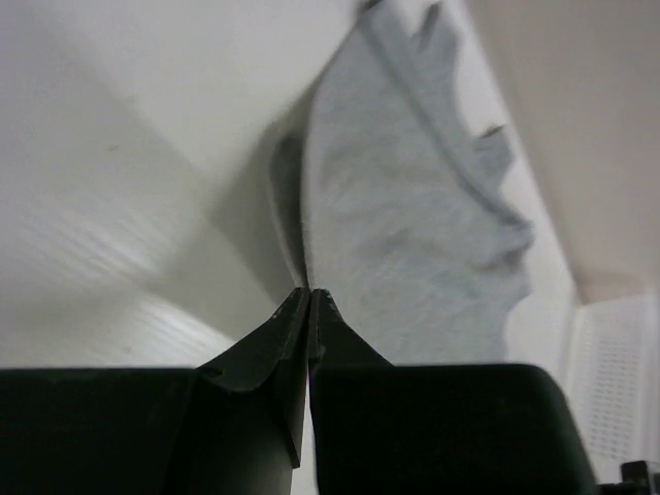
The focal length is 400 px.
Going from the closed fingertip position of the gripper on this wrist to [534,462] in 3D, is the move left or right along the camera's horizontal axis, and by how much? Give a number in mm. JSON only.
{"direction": "right", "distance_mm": 20}

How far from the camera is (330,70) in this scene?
0.866 ft

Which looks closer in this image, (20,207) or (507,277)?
(20,207)

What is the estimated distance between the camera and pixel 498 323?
1.463 feet

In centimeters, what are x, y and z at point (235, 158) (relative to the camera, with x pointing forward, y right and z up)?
(21.4, -4.6, 5.0)

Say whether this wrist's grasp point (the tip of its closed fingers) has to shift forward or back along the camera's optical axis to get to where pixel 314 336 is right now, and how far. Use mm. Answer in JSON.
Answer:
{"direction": "back", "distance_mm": 53}

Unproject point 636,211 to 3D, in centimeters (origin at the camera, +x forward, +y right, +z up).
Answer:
(56.2, 44.5, 5.8)

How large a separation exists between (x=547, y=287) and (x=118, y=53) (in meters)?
0.62

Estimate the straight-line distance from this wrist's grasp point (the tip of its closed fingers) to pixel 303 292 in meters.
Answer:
0.01

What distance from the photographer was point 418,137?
33.0 centimetres

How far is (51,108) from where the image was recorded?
0.507 ft

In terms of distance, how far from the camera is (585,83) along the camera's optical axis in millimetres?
451

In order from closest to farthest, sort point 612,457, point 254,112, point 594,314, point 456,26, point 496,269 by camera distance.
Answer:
point 254,112 < point 456,26 < point 496,269 < point 612,457 < point 594,314

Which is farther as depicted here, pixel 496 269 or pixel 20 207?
pixel 496 269

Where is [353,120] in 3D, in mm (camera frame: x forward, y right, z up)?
(275, 21, 91)

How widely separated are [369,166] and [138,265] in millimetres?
171

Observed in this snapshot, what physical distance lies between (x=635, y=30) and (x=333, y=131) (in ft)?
1.17

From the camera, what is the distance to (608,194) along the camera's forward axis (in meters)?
0.56

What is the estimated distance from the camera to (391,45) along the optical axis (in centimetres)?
31.2

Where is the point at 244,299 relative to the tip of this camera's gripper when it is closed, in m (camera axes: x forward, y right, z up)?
(0.068, -0.037, -0.008)

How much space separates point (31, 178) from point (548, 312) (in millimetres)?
645

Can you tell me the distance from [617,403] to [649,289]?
20.7cm

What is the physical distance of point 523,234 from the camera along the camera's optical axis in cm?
50.0

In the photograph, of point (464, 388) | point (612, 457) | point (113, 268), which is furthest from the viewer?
point (612, 457)

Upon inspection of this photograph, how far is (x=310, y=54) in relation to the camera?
25.3 cm

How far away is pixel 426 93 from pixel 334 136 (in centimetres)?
12.9

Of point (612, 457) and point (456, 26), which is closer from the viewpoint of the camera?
point (456, 26)
